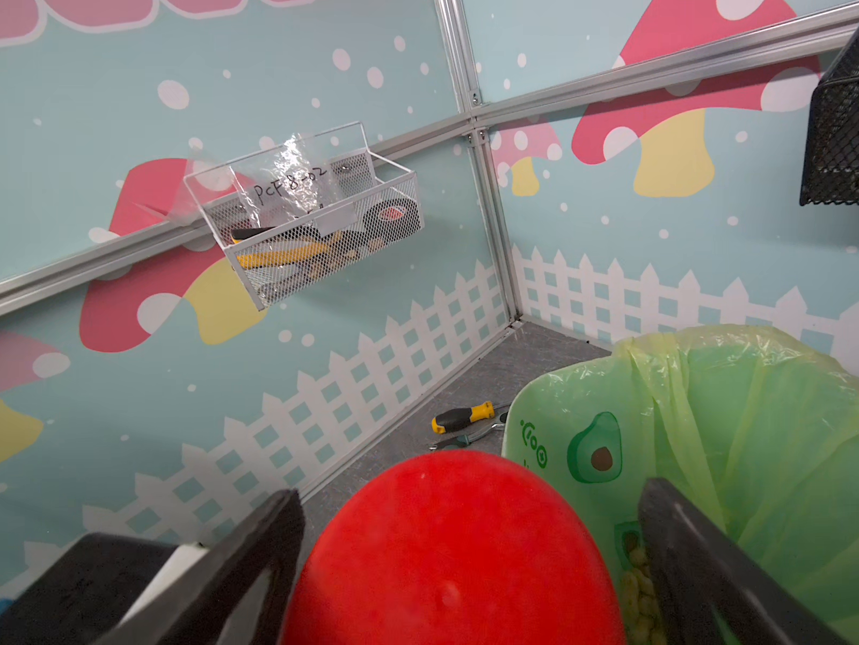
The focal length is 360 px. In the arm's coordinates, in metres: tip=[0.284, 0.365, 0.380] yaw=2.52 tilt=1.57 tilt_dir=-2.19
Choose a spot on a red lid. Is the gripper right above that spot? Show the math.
Red lid: pixel (455, 554)
Where the gripper would land: (465, 518)
Offset right in the image ≈ 0.001 m
Offset up in the image ≈ -0.017 m
Image right, in the arm's axes = (cos(yaw), sin(yaw)) = (cos(2.52), sin(2.52)) = (-0.813, 0.582)
Image up, in the arm's axes = (-sin(yaw), cos(yaw)) = (-0.582, -0.813)
Move = offset right · image right + offset up · image up = 0.001 · (-0.813, 0.582) + (-0.017) · (-0.582, -0.813) = (0.009, 0.014) m
Goal = tip + move = (0.284, 0.365) + (0.009, 0.014) = (0.293, 0.379) m
Distance to move = √(0.009² + 0.014²) = 0.017 m
Lined up (within 0.02 m)? 0.017 < 0.02, so yes
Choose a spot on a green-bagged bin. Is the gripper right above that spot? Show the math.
Green-bagged bin: pixel (720, 408)
Where the gripper would land: (465, 518)
Offset right in the image ≈ 0.165 m
Offset up in the image ≈ 0.155 m
Image right, in the arm's axes = (cos(yaw), sin(yaw)) = (cos(2.52), sin(2.52)) = (-0.813, 0.582)
Image up, in the arm's axes = (-sin(yaw), cos(yaw)) = (-0.582, -0.813)
Move = offset right · image right + offset up · image up = 0.165 · (-0.813, 0.582) + 0.155 · (-0.582, -0.813) = (-0.224, -0.030) m
Goal = tip + move = (0.284, 0.365) + (-0.224, -0.030) = (0.060, 0.335) m
Distance to move = √((-0.224)² + (-0.030)²) = 0.226 m
Lined up (within 0.02 m)? 0.226 ≥ 0.02, so no
